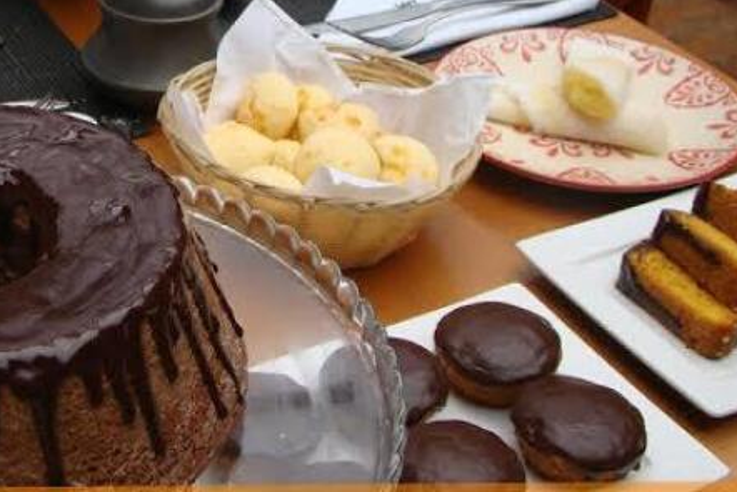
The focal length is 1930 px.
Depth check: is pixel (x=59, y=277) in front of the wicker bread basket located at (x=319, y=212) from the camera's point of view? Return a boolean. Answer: true
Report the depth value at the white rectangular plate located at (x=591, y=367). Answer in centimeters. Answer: Somewhere near 110.7 centimetres.
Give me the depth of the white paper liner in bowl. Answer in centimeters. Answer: Roughly 129.6 centimetres.
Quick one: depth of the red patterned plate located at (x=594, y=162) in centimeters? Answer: I'd estimate 129.3 centimetres.
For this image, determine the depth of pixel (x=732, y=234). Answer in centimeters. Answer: It's about 117.4 centimetres away.
